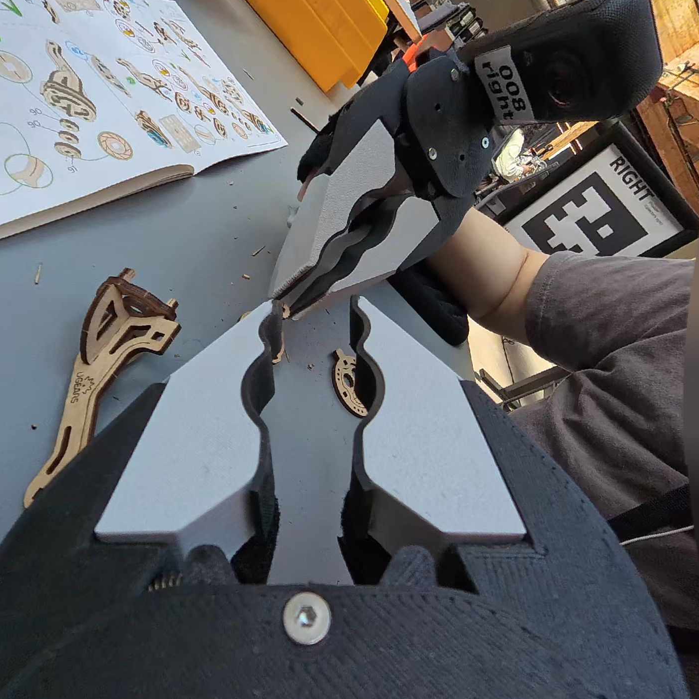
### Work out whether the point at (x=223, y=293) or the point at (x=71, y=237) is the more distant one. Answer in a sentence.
I'd go with the point at (x=223, y=293).

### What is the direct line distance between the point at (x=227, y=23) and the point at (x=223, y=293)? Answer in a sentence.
My estimate is 34.0 centimetres.

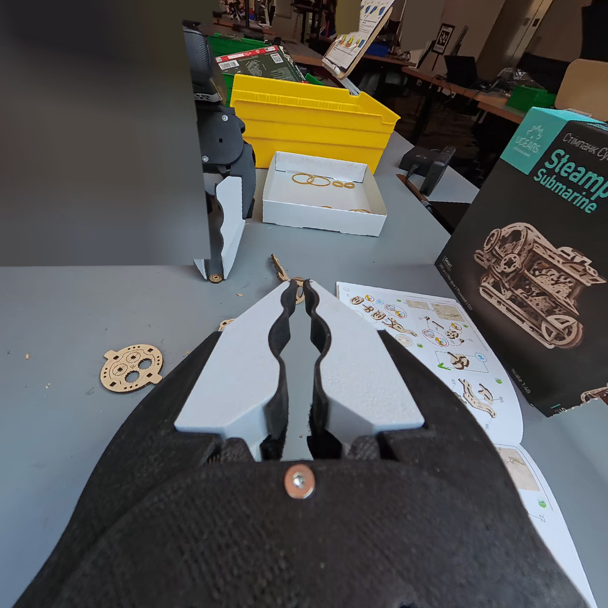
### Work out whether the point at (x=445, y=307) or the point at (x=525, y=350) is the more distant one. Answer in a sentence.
I'd go with the point at (x=445, y=307).

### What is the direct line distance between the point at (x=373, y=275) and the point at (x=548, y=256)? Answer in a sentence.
My estimate is 15.5 centimetres.

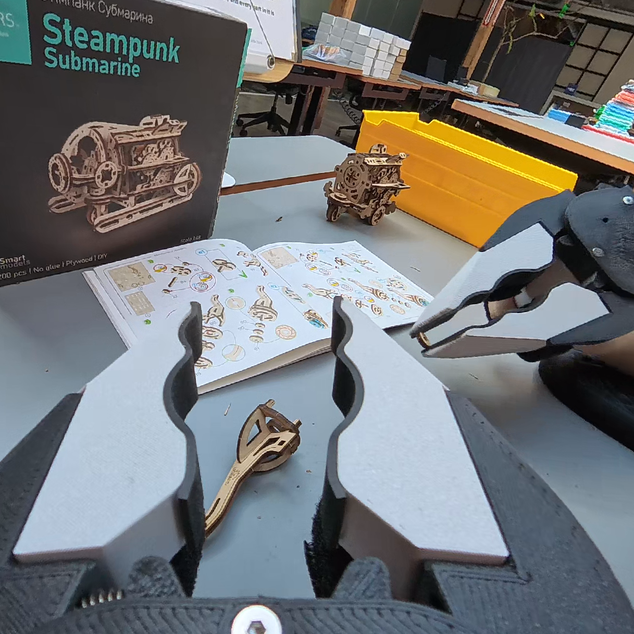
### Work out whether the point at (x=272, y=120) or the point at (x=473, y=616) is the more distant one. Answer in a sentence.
I'd go with the point at (x=272, y=120).

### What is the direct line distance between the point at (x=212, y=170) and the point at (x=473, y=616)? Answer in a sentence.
My estimate is 35.1 centimetres.

